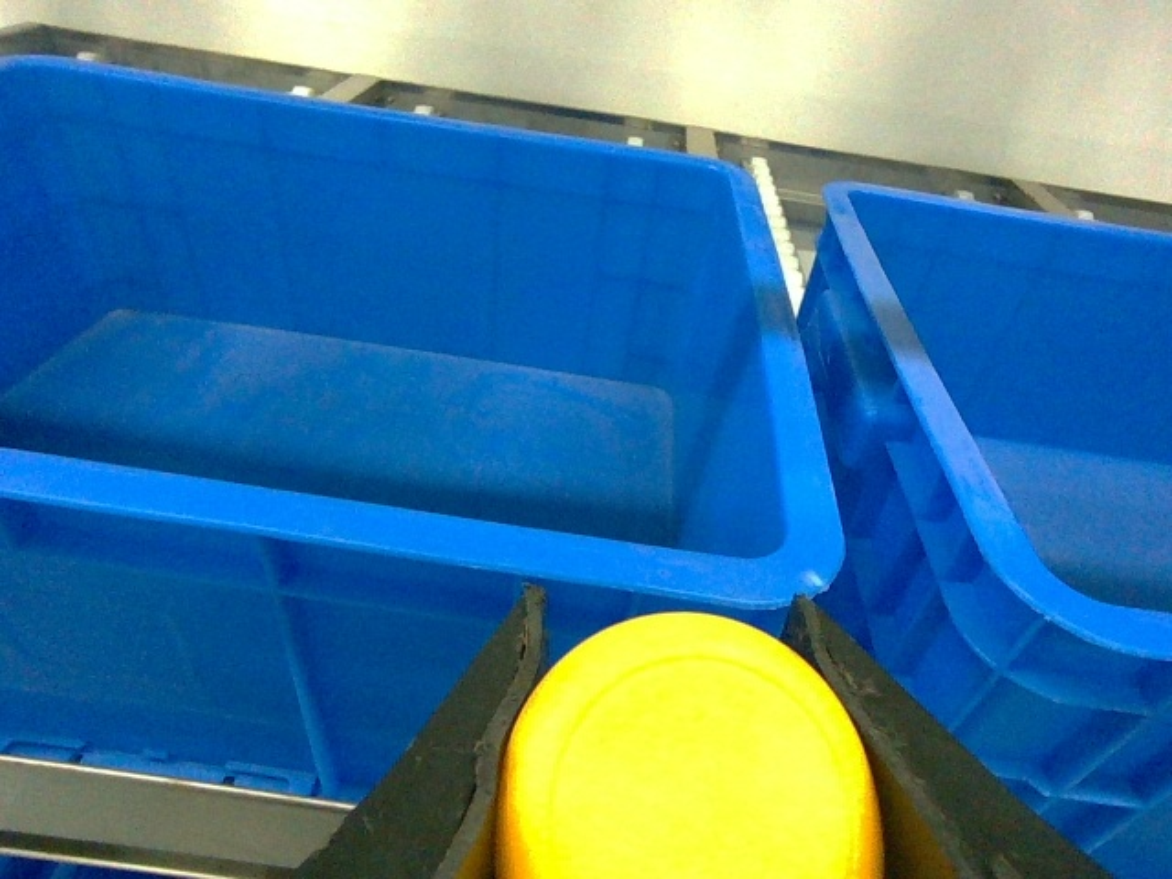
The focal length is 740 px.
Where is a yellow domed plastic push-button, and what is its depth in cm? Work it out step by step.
Position in the image: (682, 749)
Edges: (510, 746), (861, 746)
Span in pixels = 861 - 510 = 351 px
Actual span ≈ 3.5 cm
Depth = focal length × actual span / span in pixels = 740 × 3.5 / 351 = 7.4 cm
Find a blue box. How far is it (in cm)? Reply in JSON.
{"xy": [991, 343], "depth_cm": 47.3}
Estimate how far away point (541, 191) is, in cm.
42.9
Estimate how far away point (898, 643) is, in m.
0.250
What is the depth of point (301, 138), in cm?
42.0
